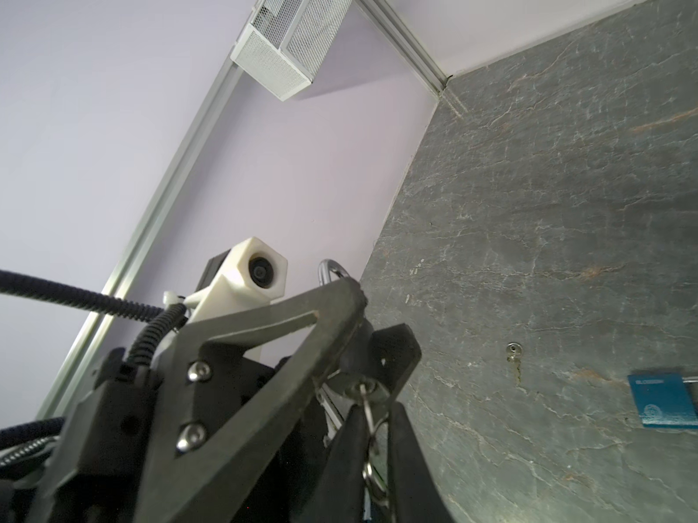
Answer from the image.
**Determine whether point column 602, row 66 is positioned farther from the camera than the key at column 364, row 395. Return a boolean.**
True

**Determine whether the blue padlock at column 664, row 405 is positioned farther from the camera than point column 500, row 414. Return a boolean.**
False

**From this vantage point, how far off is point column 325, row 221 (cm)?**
64.3

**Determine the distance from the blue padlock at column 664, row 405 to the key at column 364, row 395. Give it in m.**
0.272

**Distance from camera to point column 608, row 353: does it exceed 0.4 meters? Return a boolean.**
False

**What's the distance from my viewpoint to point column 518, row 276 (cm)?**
35.8

